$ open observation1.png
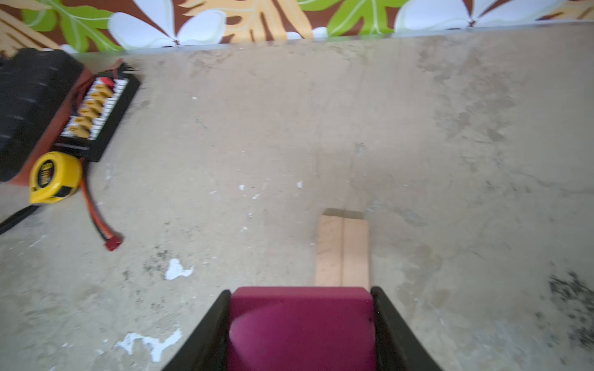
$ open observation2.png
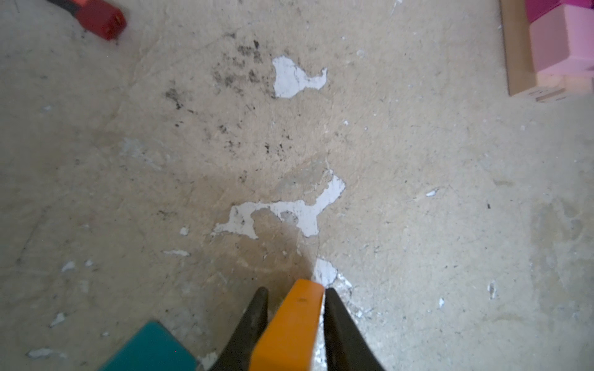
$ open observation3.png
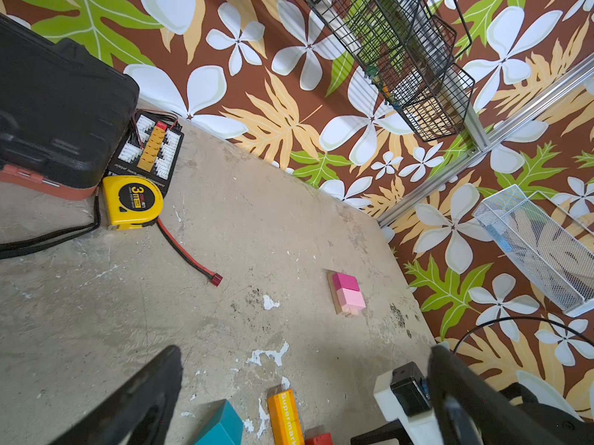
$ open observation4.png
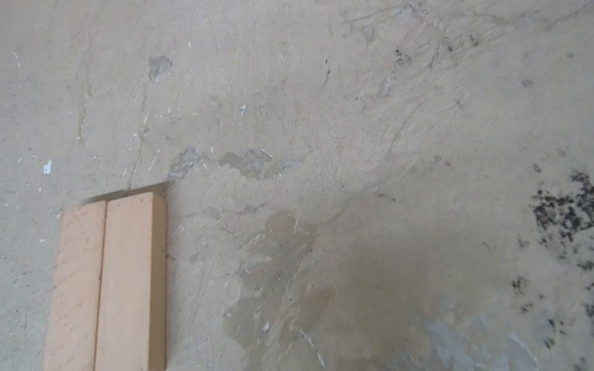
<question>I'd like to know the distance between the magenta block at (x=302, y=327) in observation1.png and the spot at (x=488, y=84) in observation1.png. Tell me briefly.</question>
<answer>I'd say 358 mm.</answer>
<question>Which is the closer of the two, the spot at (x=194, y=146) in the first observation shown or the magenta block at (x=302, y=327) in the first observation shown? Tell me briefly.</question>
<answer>Should be the magenta block at (x=302, y=327) in the first observation shown.</answer>
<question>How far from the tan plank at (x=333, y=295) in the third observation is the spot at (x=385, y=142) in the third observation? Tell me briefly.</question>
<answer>432 mm or so.</answer>
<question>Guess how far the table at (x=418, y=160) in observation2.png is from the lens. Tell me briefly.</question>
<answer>It's about 124 mm away.</answer>
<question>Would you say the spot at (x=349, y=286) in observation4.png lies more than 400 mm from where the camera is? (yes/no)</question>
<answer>No</answer>
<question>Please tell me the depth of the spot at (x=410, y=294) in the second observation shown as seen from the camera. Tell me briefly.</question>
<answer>119 mm from the camera.</answer>
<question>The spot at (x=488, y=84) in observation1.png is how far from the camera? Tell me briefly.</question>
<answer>270 mm.</answer>
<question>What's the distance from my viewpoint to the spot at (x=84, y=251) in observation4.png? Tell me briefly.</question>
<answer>That's 184 mm.</answer>
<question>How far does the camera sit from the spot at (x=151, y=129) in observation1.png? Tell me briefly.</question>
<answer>305 mm or so.</answer>
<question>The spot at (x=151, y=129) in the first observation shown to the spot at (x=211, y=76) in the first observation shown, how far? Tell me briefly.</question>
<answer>117 mm</answer>
